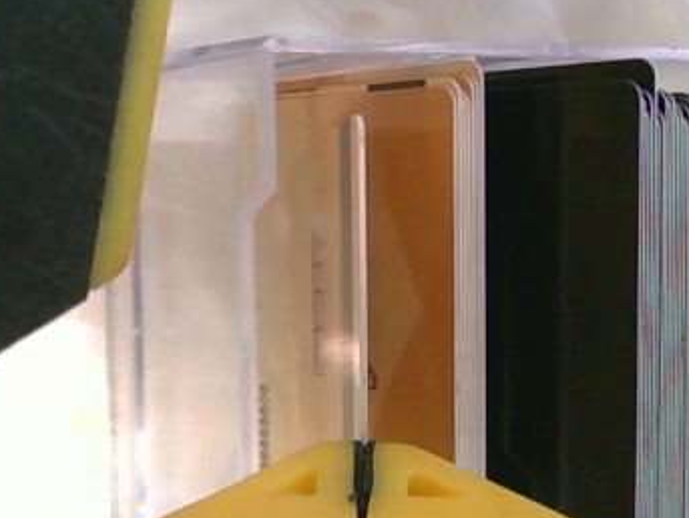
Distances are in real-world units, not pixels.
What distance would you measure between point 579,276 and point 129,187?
0.085 meters

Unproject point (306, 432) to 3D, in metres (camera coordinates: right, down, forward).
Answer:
(-0.006, 0.029, 0.138)

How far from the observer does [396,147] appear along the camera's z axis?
0.414 ft

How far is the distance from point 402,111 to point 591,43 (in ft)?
0.315

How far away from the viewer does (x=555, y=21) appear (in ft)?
0.632

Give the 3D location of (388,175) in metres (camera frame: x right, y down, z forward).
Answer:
(0.007, -0.014, 0.127)

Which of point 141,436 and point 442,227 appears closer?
point 442,227

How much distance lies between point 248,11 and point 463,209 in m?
0.070

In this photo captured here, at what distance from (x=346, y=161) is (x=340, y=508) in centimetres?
6.3

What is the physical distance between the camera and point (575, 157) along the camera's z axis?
0.405 feet

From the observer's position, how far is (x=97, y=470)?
16.1 centimetres

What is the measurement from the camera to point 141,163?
6.0cm

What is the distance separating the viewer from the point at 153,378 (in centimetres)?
16.3

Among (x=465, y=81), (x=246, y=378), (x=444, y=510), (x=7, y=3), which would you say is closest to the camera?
(x=7, y=3)

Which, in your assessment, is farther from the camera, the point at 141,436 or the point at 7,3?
the point at 141,436

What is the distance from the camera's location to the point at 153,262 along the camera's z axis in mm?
160

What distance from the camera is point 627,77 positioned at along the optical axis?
0.119m

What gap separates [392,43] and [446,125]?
5.7cm

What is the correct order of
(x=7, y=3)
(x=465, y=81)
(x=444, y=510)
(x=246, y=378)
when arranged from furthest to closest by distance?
(x=246, y=378)
(x=465, y=81)
(x=444, y=510)
(x=7, y=3)

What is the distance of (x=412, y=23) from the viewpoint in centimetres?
17.7

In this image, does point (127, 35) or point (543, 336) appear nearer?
point (127, 35)

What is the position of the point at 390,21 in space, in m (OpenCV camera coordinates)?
(0.010, -0.054, 0.175)
